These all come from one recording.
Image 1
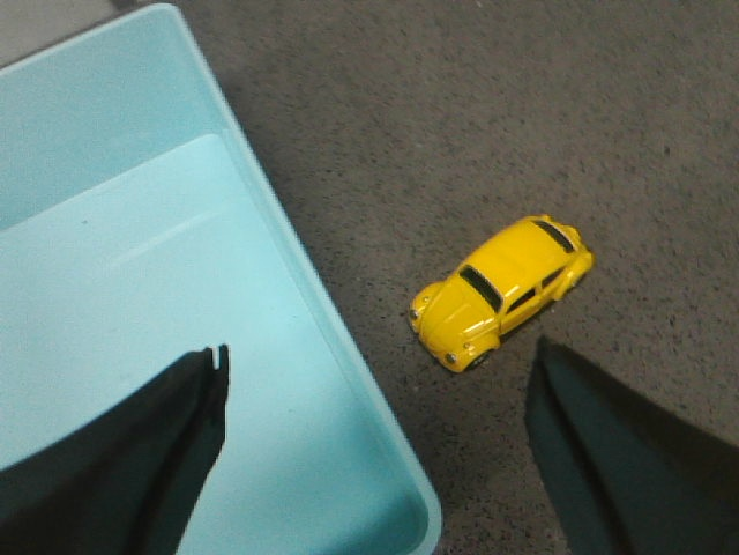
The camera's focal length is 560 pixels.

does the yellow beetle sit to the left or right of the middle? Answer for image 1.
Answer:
right
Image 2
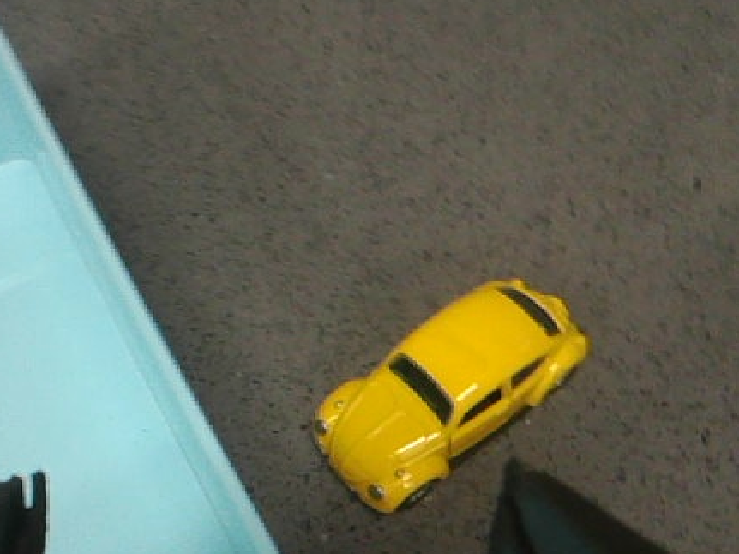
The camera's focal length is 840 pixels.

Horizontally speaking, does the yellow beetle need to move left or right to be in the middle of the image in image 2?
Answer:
left
